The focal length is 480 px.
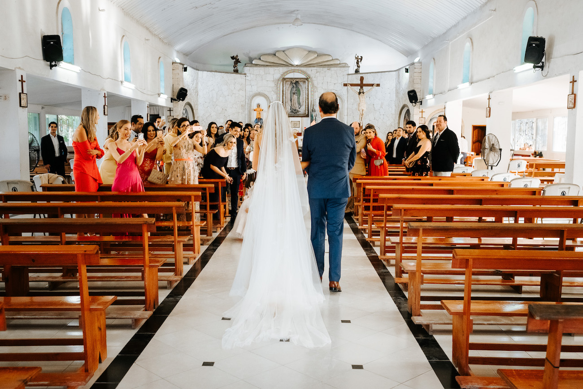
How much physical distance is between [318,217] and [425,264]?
960mm

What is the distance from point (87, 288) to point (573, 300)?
3343 millimetres

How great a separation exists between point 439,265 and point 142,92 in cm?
1100

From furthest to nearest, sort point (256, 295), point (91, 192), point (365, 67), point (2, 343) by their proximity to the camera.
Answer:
point (365, 67)
point (91, 192)
point (256, 295)
point (2, 343)

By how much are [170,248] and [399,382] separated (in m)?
3.61

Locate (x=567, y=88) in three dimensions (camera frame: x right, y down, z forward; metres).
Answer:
(6.67, -2.56, 11.66)

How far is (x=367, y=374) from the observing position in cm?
274

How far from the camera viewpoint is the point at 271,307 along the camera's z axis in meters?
3.40

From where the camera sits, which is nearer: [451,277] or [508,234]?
[508,234]

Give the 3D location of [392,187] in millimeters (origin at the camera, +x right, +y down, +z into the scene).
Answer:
(1154, -77, 5492)

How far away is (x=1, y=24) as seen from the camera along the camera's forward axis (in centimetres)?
657

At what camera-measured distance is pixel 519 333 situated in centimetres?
333

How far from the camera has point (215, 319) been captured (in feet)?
11.8

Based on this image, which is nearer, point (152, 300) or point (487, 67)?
point (152, 300)

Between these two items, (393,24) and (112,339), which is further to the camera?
(393,24)

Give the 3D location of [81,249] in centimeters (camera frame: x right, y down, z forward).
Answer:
(-110, 29, 252)

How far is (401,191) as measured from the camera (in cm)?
552

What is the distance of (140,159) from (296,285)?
2.84m

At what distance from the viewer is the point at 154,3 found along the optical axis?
12055 mm

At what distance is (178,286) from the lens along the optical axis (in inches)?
174

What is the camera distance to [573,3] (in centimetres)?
732

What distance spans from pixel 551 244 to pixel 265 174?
2614 mm

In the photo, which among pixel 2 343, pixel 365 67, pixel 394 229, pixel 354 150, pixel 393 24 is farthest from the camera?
pixel 365 67
